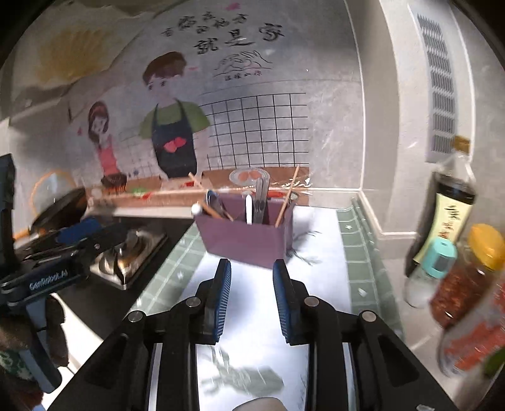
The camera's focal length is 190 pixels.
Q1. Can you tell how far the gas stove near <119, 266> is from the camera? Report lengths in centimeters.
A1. approximately 38.2cm

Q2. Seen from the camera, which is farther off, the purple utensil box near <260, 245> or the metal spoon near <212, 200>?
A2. the metal spoon

